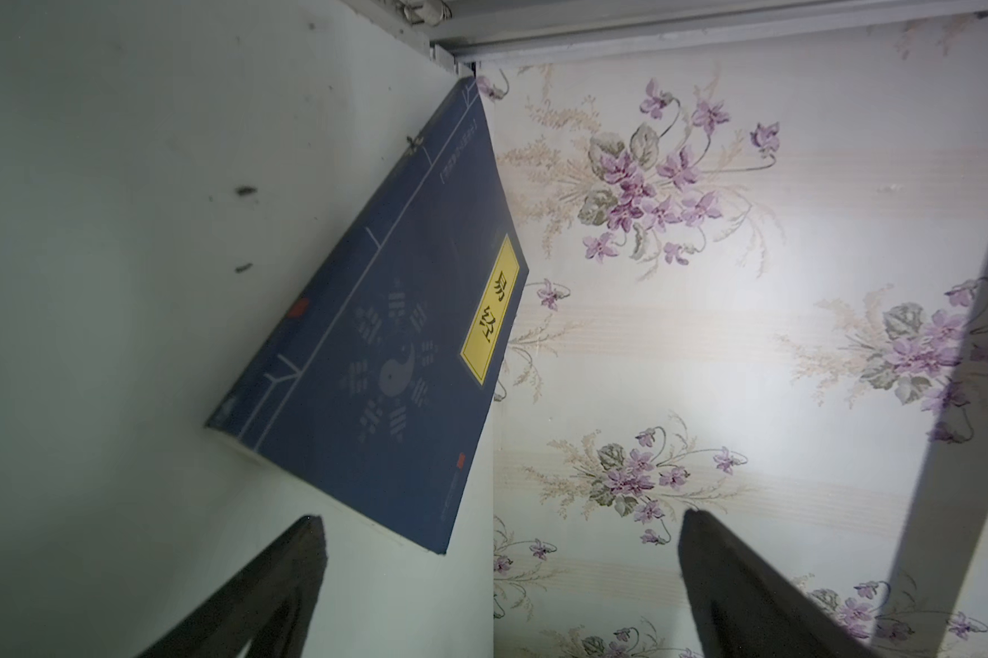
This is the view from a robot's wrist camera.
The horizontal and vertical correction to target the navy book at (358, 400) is 5.0 centimeters left and 0.8 centimeters up.
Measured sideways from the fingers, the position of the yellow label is 1.3 centimeters left.
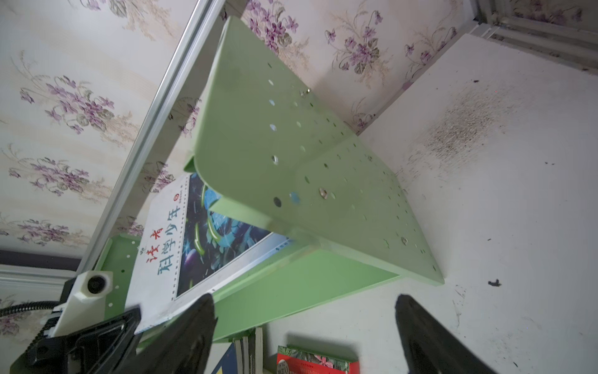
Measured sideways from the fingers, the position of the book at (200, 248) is 10.3 centimeters left.
